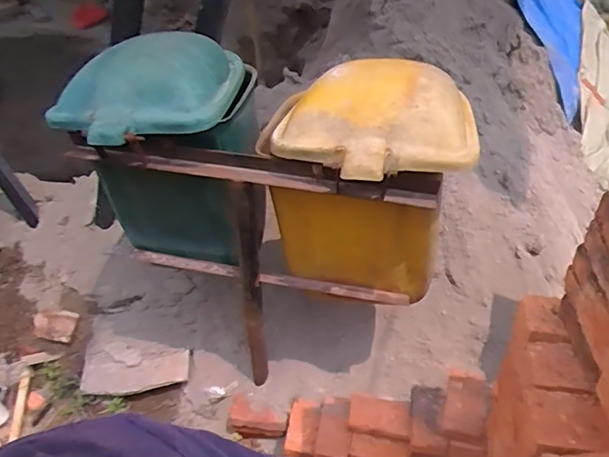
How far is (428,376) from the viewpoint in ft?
4.61

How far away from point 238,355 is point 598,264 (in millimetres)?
1003

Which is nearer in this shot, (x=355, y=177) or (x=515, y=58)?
(x=355, y=177)

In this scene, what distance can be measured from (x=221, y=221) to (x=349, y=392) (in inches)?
25.90

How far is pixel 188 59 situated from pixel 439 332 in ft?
3.40

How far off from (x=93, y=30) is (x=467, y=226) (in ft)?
6.48

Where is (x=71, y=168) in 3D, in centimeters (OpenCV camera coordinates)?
(-77.9, -19.9, 167.7)

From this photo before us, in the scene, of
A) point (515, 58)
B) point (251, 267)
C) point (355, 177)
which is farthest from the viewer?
point (515, 58)

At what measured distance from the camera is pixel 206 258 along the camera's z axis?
1.14m

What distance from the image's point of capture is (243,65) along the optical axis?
1008 millimetres

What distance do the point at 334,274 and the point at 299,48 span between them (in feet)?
5.33

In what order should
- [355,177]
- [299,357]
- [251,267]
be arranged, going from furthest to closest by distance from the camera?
[299,357], [251,267], [355,177]

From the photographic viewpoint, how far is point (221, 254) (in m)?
1.11

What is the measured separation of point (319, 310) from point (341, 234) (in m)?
0.38

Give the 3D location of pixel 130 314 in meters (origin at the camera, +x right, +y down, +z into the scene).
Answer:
(-0.507, 0.250, 1.461)

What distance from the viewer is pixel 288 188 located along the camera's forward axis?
0.92 metres

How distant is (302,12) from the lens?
2292mm

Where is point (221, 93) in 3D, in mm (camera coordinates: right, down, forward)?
(-149, -242, 897)

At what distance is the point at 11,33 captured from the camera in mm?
2102

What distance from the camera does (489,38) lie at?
2.04 meters

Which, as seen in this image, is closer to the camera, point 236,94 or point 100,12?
point 236,94

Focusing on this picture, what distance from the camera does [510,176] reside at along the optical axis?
162.7 cm

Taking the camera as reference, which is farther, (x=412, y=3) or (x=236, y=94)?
(x=412, y=3)
